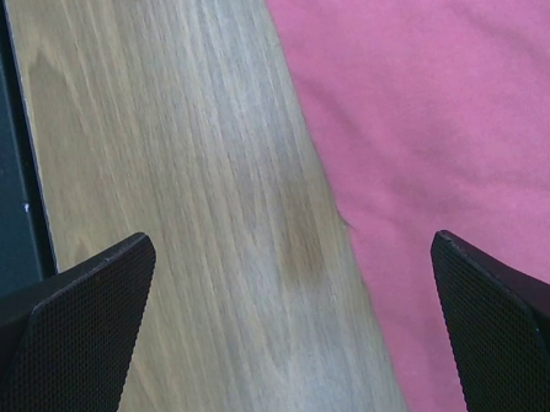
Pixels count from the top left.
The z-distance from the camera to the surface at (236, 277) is 244 mm.
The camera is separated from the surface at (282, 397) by 241 mm.
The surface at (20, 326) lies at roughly 87 mm from the camera.
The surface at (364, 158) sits 224 mm from the camera.
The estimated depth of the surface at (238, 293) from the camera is 244 mm.
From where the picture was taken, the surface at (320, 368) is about 235 mm away.
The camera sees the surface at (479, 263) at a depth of 112 mm.
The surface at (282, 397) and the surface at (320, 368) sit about 25 mm from each other.
